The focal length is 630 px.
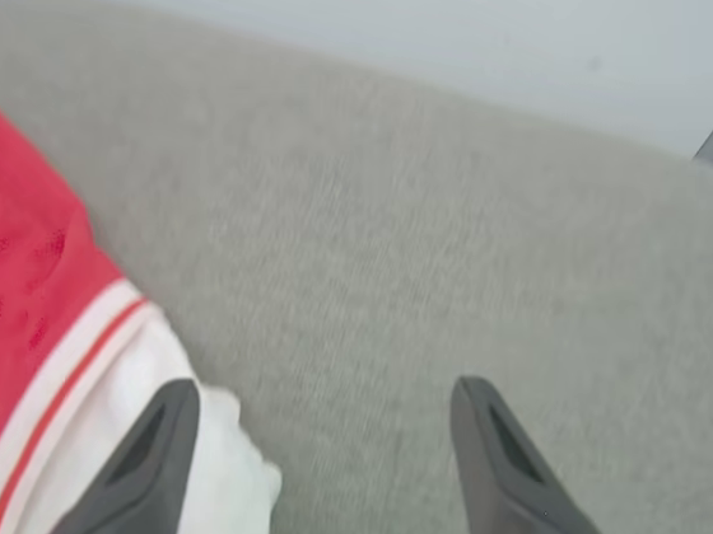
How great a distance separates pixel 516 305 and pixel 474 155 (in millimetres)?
89

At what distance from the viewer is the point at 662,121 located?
0.486m

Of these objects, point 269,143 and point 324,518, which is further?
point 269,143

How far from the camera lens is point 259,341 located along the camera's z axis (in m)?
0.223

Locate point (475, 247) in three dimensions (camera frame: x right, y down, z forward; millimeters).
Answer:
(49, -8, 269)

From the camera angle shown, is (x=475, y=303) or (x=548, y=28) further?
(x=548, y=28)

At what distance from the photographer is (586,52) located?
1.499 ft

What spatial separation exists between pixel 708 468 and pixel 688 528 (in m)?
0.026

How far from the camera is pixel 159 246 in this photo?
9.45 inches

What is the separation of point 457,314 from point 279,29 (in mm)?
329

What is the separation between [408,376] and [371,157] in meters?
0.113

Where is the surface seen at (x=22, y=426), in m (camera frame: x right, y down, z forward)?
(-0.099, 0.048, 0.178)

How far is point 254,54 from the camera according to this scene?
334mm

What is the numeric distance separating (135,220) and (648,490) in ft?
0.691

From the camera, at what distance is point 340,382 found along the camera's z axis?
22.0 centimetres

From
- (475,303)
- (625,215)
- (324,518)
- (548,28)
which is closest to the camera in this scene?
(324,518)

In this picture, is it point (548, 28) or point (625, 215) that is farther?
point (548, 28)

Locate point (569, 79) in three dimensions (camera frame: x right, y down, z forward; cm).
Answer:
(15.3, -13.5, 47.3)

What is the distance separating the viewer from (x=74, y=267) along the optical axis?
0.676 feet

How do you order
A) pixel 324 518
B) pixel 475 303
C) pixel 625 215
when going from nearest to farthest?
pixel 324 518 < pixel 475 303 < pixel 625 215

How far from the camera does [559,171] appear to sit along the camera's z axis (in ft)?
1.027

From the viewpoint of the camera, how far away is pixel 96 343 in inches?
7.48

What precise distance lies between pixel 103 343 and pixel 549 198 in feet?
0.674
